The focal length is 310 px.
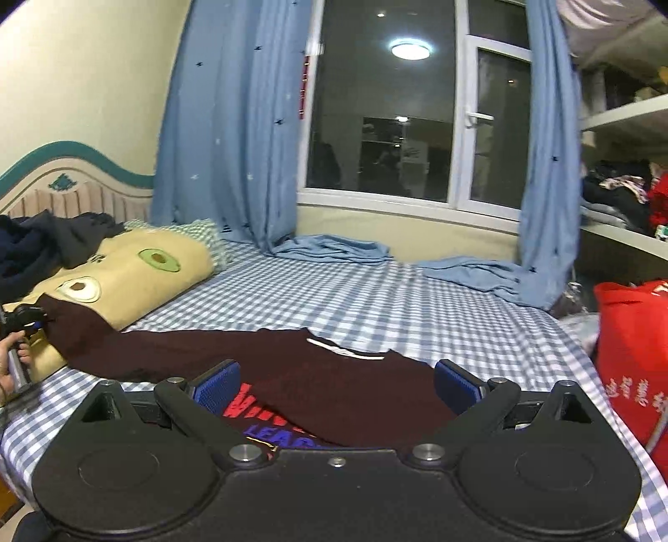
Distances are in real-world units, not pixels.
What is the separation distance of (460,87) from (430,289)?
1.10 metres

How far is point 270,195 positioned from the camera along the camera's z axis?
1392 mm

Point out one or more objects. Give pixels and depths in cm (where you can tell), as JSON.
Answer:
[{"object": "dark window", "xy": [384, 104]}, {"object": "checked bedsheet", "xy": [334, 300], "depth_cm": 100.0}]

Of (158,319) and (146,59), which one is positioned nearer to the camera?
(158,319)

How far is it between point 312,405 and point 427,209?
3.977 ft

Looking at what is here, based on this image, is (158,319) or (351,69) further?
(351,69)

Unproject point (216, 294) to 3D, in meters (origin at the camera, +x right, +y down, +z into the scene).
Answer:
(-0.399, 0.021, 0.962)

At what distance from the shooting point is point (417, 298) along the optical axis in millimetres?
1069

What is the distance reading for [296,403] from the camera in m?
0.52

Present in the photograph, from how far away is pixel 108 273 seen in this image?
0.68 metres

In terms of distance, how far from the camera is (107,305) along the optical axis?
2.042ft

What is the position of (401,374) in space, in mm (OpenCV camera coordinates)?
(130, 181, 628)

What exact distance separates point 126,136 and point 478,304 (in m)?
1.92

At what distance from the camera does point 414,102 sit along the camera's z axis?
1.42 meters

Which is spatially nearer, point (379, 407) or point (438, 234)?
point (379, 407)

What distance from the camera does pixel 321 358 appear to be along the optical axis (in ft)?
2.18

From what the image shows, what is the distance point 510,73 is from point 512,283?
1.15 metres

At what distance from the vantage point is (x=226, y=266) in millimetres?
1217
